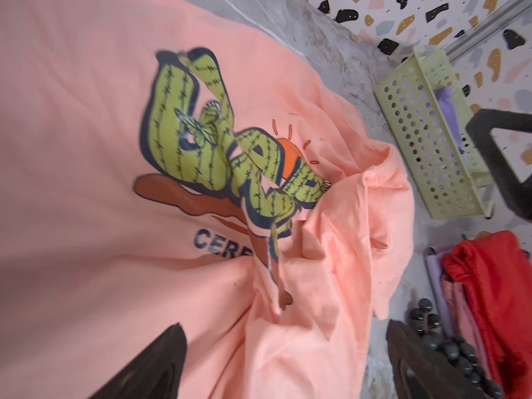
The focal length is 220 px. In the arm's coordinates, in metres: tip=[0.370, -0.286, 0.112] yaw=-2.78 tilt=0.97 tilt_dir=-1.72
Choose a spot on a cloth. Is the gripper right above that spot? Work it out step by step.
Cloth: at (165, 142)
Spot straight below the gripper: (208, 320)
Error right in the picture ≈ -0.051 m
Error up in the picture ≈ 0.113 m
Picture right, in the arm's axes = (cos(yaw), sin(yaw)) = (cos(-2.78), sin(-2.78)) = (-0.935, -0.354)
Picture up, in the arm's axes = (-sin(yaw), cos(yaw)) = (0.354, -0.935)
Move = error right × picture right + error up × picture up = -0.051 × (-0.935, -0.354) + 0.113 × (0.354, -0.935) = (0.088, -0.088) m
New position = tip + move = (0.370, -0.286) + (0.088, -0.088) = (0.458, -0.374) m
Length of the move = √(0.088² + (-0.088)²) = 0.124 m
Lined up (within 0.02 m)? 0.124 ≥ 0.02, so no
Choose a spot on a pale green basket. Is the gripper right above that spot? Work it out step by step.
Pale green basket: at (451, 176)
Spot straight below the gripper: (208, 320)
Error right in the picture ≈ 0.372 m
Error up in the picture ≈ 0.191 m
Picture right, in the arm's axes = (cos(yaw), sin(yaw)) = (cos(-2.78), sin(-2.78)) = (-0.935, -0.354)
Picture up, in the arm's axes = (-sin(yaw), cos(yaw)) = (0.354, -0.935)
Move = error right × picture right + error up × picture up = 0.372 × (-0.935, -0.354) + 0.191 × (0.354, -0.935) = (-0.280, -0.310) m
New position = tip + move = (0.370, -0.286) + (-0.280, -0.310) = (0.090, -0.596) m
Length of the move = √((-0.280)² + (-0.310)²) = 0.418 m
Lined up (within 0.02 m)? 0.418 ≥ 0.02, so no
